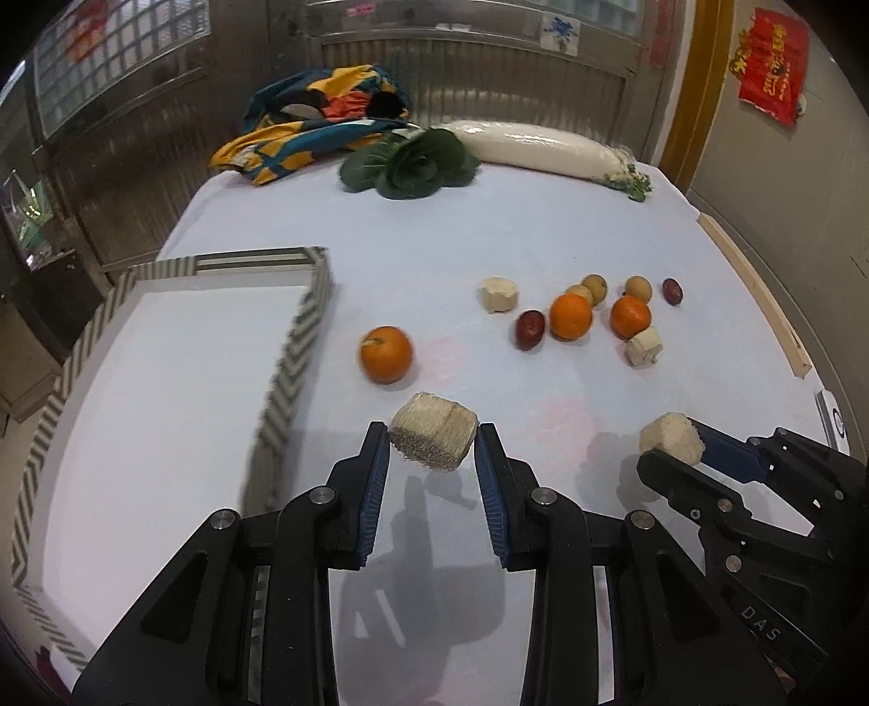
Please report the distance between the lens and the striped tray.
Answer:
0.236 metres
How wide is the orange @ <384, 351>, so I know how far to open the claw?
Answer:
0.030 metres
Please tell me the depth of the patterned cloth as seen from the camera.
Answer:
0.356 metres
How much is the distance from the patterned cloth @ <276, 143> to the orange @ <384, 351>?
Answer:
0.384 metres
